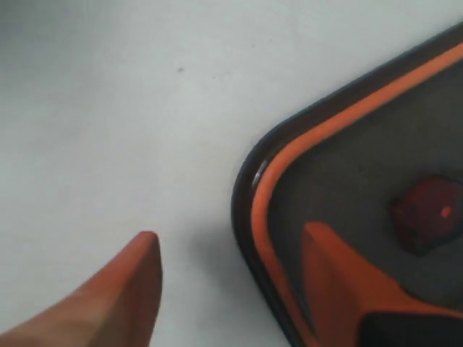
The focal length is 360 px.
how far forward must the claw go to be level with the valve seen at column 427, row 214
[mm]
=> 52 millimetres
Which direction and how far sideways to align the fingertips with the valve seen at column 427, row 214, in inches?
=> right: 3.7 inches
